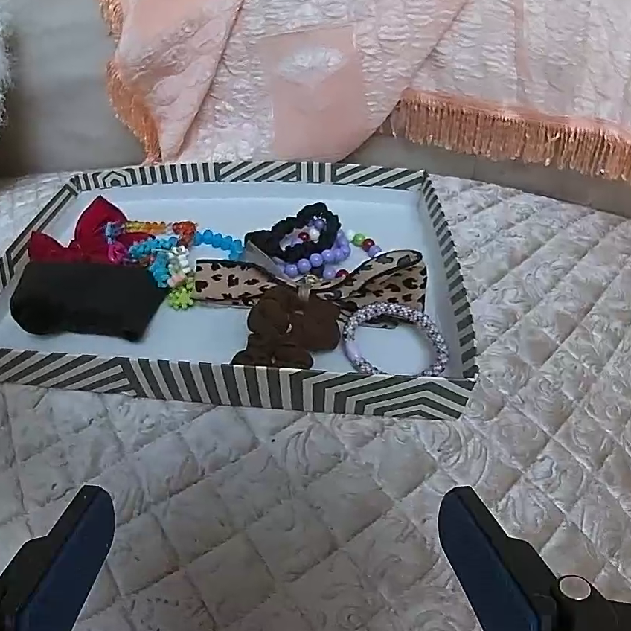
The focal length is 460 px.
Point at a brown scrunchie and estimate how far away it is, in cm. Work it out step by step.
Position in the image: (292, 327)
Edge pixels: (247, 320), (329, 350)
Apparent size = sqrt((329 - 247)^2 + (350 - 320)^2) = 87 px
Real size ≈ 4.9 cm
Distance from the camera = focal length * real size / apparent size = 460 * 4.9 / 87 = 25.9 cm
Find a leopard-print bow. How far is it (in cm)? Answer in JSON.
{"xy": [396, 276], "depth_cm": 26.1}
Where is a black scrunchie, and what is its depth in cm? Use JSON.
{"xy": [267, 242], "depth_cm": 30.3}
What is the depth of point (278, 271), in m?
0.280
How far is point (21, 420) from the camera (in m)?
0.254
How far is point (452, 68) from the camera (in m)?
0.329
